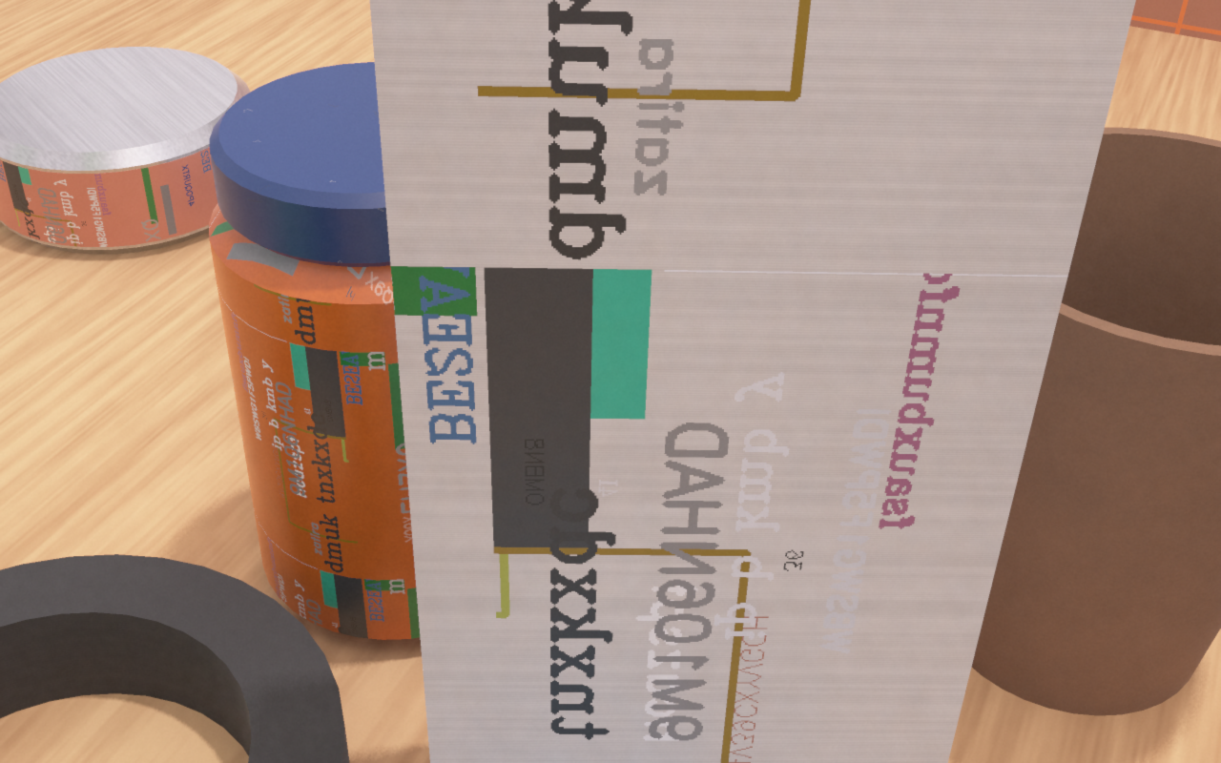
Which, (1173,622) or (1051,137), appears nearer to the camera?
(1051,137)

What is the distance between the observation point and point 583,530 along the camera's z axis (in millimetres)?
169

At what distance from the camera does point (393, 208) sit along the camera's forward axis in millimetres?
144

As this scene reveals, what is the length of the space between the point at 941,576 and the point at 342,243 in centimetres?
12.7

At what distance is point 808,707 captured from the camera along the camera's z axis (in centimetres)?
18.8

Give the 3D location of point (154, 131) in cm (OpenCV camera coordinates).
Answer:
(-13.8, -7.6, 43.5)

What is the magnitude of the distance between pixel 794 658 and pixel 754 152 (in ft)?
0.24

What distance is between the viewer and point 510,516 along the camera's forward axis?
0.550 ft

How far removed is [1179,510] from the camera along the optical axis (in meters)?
0.26

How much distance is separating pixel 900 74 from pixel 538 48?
34 mm

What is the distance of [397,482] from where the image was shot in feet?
0.93

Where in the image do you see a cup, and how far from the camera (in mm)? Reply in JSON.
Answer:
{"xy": [1122, 449], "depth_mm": 253}

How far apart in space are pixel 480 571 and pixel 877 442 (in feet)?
0.16

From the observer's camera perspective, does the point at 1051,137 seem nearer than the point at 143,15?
Yes

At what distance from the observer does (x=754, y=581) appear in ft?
0.57

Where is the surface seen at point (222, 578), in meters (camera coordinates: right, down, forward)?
(-0.080, 0.041, 0.297)

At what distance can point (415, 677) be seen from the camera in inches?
12.13

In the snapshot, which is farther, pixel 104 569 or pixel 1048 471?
pixel 104 569
